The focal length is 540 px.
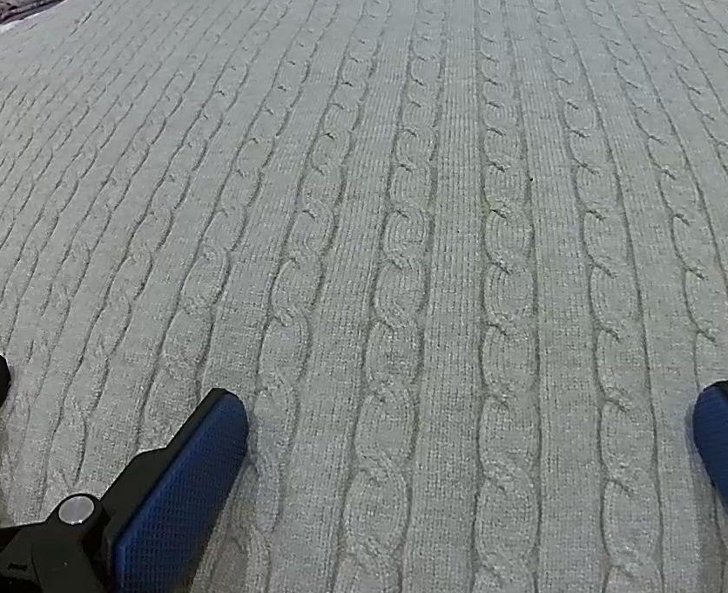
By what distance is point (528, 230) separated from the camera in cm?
13.9

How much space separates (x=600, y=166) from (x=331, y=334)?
9.5 centimetres

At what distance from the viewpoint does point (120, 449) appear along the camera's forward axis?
0.117m

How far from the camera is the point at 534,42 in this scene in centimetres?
20.2

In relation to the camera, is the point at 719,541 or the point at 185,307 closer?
the point at 719,541

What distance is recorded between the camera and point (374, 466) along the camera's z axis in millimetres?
110

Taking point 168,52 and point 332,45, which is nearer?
point 332,45

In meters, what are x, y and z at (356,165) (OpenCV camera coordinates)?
(-0.003, -0.041, 0.165)

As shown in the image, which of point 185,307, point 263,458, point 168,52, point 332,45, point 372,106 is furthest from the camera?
point 168,52

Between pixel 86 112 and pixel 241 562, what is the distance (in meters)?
0.214

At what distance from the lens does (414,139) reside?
0.555 ft

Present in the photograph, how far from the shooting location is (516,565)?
0.093m

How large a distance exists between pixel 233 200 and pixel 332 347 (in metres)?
0.064

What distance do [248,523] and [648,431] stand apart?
0.289ft

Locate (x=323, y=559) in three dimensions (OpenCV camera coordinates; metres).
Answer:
(-0.010, 0.053, 0.100)

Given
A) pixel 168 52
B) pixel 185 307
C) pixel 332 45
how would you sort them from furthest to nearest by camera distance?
1. pixel 168 52
2. pixel 332 45
3. pixel 185 307

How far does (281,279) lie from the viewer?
0.463ft

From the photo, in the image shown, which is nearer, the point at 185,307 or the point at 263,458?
the point at 263,458

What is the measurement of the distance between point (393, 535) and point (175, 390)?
0.203ft

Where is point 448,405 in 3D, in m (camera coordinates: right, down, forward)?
(0.018, 0.024, 0.114)

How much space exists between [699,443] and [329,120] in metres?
0.153

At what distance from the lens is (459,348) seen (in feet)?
0.399

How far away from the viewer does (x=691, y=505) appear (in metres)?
0.090
